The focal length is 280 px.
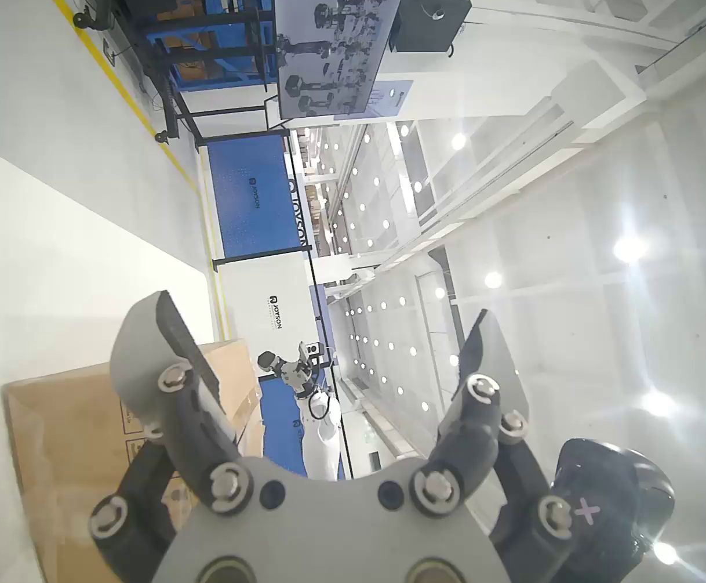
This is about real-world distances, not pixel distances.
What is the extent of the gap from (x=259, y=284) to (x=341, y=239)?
5153 mm

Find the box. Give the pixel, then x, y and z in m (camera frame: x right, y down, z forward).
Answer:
(68,430), at (-0.221, 0.107, 0.185)

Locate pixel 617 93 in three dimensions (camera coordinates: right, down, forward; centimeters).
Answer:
(225.0, -168.2, 226.8)

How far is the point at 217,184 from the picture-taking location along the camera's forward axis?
2935mm

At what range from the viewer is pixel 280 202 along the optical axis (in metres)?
3.056

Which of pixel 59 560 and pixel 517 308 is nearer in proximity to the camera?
pixel 59 560

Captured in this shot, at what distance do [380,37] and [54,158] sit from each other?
184.0 centimetres

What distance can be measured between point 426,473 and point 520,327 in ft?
17.333

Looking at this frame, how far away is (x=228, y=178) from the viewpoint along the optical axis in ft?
9.705

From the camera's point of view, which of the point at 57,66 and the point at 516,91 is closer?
the point at 57,66

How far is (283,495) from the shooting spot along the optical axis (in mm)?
62

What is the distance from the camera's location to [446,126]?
4805 millimetres

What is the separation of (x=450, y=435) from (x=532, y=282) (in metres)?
4.939

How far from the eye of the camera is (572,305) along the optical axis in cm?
378.1

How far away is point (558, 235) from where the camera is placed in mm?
3808

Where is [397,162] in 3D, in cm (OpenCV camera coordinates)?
(94.3, -271.6, 591.3)

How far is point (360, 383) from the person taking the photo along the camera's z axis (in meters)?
8.524

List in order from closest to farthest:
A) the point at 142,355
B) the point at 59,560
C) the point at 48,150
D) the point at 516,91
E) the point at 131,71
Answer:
the point at 142,355
the point at 59,560
the point at 48,150
the point at 131,71
the point at 516,91
